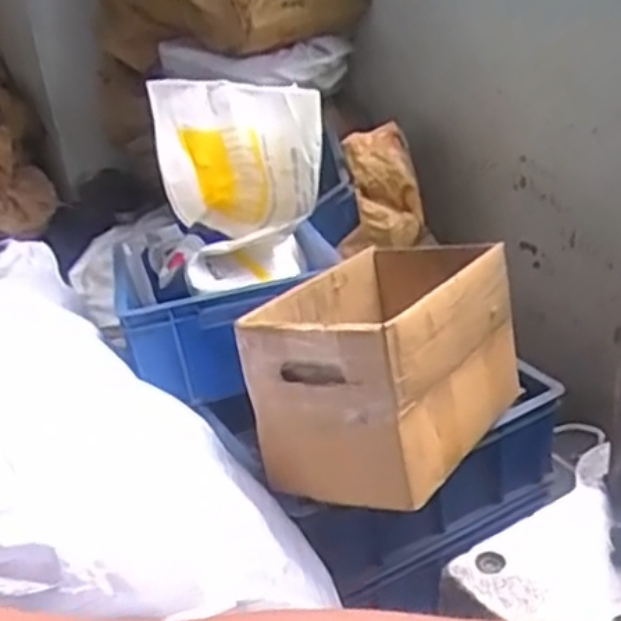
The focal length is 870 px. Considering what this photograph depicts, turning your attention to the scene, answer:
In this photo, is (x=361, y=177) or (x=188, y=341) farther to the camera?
(x=361, y=177)

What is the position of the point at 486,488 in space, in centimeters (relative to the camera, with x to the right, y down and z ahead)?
(21.8, 22.0, 104.3)

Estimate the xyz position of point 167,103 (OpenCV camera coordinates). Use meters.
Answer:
(-0.186, -0.271, 1.185)

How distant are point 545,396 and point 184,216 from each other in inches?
21.83

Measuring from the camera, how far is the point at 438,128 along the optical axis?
1601mm

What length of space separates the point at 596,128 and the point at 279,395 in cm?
72.5

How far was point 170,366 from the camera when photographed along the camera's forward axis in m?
1.100

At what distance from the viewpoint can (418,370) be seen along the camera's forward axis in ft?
2.767

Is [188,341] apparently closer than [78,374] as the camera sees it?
No

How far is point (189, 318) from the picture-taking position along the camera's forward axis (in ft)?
3.504

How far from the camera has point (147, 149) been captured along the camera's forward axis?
1.894 m

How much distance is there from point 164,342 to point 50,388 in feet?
0.586

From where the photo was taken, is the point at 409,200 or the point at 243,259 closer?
the point at 243,259

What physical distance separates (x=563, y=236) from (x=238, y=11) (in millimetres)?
681

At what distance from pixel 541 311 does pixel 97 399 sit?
0.910 meters

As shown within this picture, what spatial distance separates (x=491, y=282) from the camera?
0.989 metres

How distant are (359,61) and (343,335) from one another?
95.0cm

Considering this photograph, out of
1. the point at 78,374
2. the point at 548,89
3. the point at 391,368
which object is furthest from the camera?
the point at 548,89

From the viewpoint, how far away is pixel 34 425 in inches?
34.27

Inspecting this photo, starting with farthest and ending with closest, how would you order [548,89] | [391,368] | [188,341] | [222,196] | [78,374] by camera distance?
[548,89] → [222,196] → [188,341] → [78,374] → [391,368]

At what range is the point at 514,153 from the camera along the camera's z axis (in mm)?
1465

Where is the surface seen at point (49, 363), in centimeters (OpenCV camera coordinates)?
(-28.8, 6.0, 99.0)

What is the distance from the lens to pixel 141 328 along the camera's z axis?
107.1 centimetres
